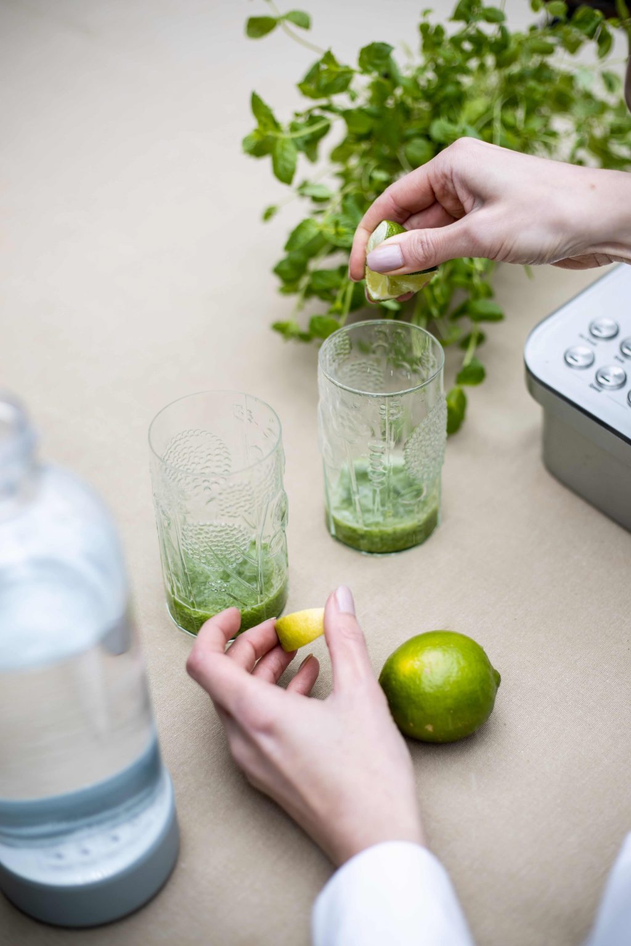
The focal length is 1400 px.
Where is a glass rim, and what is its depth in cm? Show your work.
Position in the image: (215, 393)
Opposite edges: (146, 432), (282, 428)
Span in pixels = √((282 − 146)² + (432 − 428)²) = 136 px
True span ≈ 7.5 cm
Depth = focal length × true span ÷ span in pixels = 1400 × 7.5 ÷ 136 = 77.2 cm
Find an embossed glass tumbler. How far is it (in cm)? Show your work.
Position in the image: (220, 506)
Opposite edges: (213, 391), (241, 629)
Span in pixels = √((241 − 213)² + (629 − 391)²) = 240 px
True span ≈ 13.2 cm
Depth = focal length × true span ÷ span in pixels = 1400 × 13.2 ÷ 240 = 77.0 cm
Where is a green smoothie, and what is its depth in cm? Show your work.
Position in the image: (229, 593)
Opposite edges: (166, 603), (286, 584)
Span in pixels = √((286 − 166)² + (603 − 584)²) = 121 px
True span ≈ 6.7 cm
Depth = focal length × true span ÷ span in pixels = 1400 × 6.7 ÷ 121 = 77.5 cm
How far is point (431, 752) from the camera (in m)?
0.718
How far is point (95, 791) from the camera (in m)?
0.618
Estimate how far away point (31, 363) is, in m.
0.965
